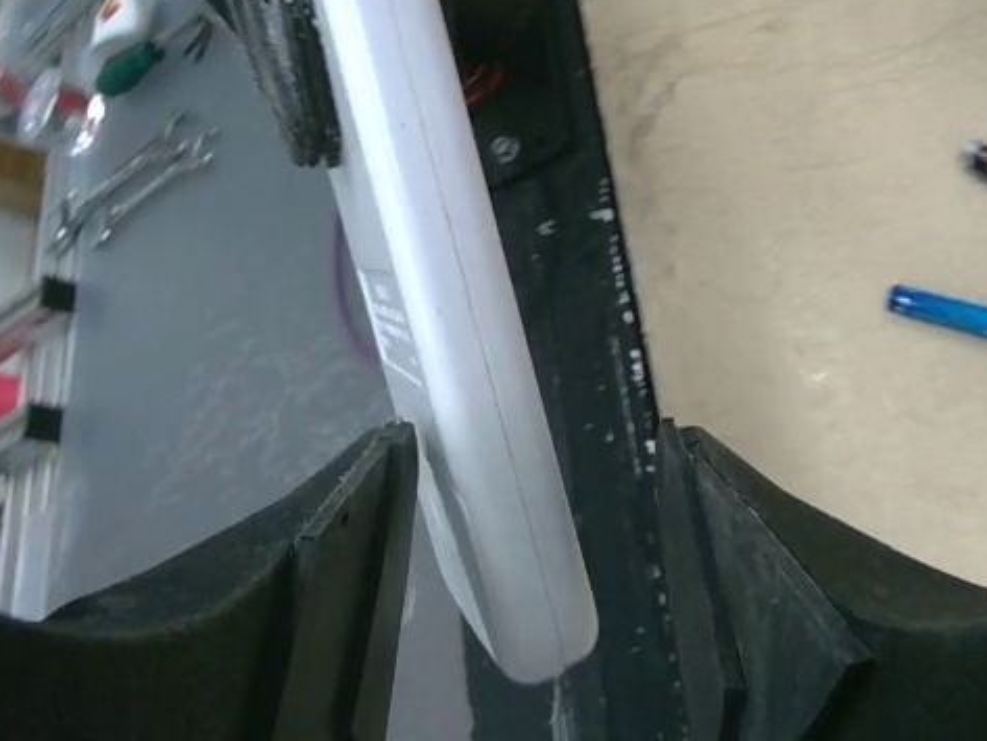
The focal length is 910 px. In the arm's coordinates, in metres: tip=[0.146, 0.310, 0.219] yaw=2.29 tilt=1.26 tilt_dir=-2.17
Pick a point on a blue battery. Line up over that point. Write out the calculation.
Blue battery: pixel (971, 318)
Where the gripper would land: (537, 413)
Offset right in the picture ≈ 0.026 m
Offset up in the picture ≈ 0.058 m
Picture right, in the arm's axes = (cos(yaw), sin(yaw)) = (cos(2.29), sin(2.29)) = (-0.659, 0.752)
Picture up, in the arm's axes = (-sin(yaw), cos(yaw)) = (-0.752, -0.659)
Move = offset right × picture right + offset up × picture up = 0.026 × (-0.659, 0.752) + 0.058 × (-0.752, -0.659) = (-0.061, -0.019) m
Target = tip + move = (0.146, 0.310) + (-0.061, -0.019) = (0.085, 0.291) m
Distance to move = √((-0.061)² + (-0.019)²) = 0.064 m
Lined up before moving (within 0.02 m)? 0.064 ≥ 0.02, so no
